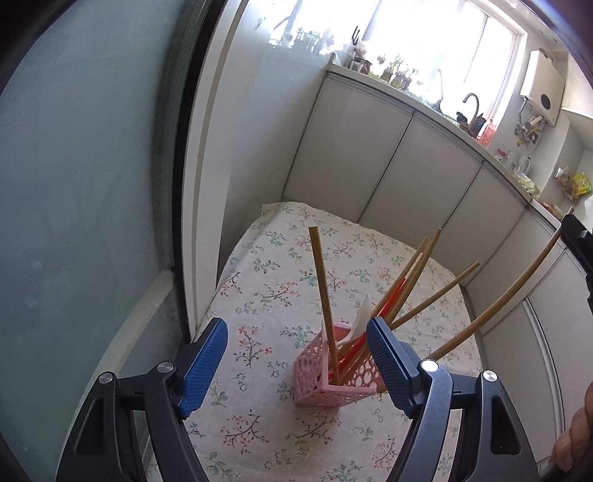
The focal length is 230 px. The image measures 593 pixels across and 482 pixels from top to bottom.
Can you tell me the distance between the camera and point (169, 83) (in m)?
0.08

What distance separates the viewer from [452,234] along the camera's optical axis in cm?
97.9

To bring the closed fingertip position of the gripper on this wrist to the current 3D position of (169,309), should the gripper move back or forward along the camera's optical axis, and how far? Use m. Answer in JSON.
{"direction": "forward", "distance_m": 0.058}

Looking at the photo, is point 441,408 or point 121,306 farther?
point 121,306

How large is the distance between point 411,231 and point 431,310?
0.68m

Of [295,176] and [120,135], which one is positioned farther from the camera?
[295,176]

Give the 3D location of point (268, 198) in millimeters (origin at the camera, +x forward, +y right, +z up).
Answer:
(907, -119, 252)

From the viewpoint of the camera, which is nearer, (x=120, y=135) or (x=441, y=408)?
(x=441, y=408)

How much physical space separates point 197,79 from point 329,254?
1.437 feet

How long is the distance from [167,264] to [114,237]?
70 millimetres

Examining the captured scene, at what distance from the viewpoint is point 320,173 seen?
1.00m

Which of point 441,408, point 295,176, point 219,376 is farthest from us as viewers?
point 295,176

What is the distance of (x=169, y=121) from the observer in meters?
0.10

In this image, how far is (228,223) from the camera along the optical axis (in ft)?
1.96

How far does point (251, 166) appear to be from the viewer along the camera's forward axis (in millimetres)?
561

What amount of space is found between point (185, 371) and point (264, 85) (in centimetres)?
52.1

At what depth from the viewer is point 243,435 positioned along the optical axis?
0.20 meters

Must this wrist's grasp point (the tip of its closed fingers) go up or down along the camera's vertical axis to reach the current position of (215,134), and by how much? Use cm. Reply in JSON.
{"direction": "up", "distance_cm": 12.3}

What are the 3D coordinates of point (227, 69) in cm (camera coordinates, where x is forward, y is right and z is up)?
(9.9, -4.4, 11.8)

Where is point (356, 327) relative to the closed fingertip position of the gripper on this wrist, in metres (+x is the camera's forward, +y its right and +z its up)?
(0.078, 0.057, -0.030)

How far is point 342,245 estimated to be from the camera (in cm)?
53.8

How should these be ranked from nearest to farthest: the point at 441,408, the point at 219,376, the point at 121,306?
the point at 441,408 < the point at 121,306 < the point at 219,376

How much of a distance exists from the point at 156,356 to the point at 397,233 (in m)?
1.12

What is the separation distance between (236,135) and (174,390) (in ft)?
0.60

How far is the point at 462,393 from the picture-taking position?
55 mm

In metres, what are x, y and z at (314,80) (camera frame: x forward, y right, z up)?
(0.652, 0.062, 0.669)

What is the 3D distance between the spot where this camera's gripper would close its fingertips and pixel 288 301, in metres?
0.24
